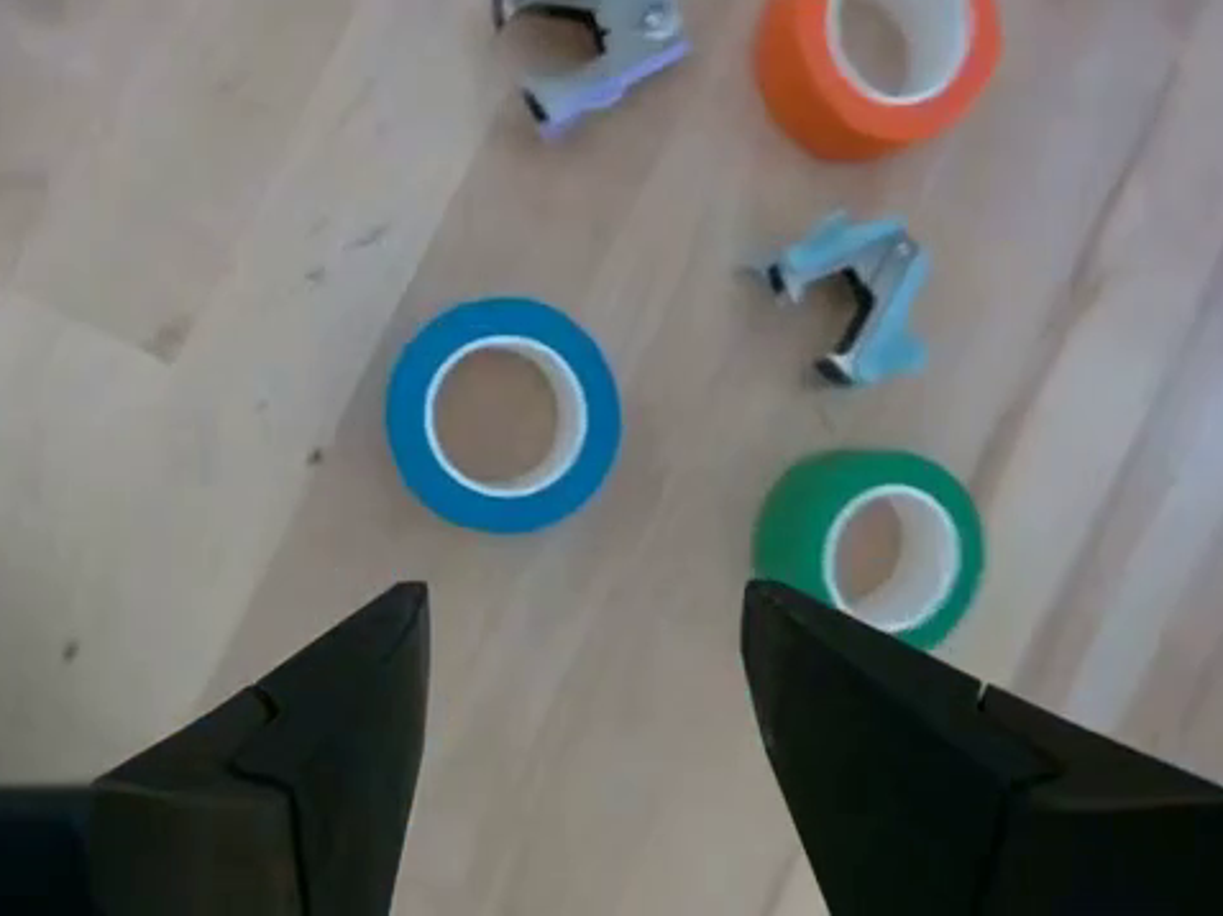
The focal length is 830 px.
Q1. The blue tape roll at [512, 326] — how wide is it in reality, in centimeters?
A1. 6.1 centimeters

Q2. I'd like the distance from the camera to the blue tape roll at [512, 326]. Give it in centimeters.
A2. 21.4 centimeters

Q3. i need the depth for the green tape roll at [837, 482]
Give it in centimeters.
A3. 23.6 centimeters

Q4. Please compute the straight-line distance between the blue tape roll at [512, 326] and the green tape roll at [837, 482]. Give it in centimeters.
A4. 10.4 centimeters

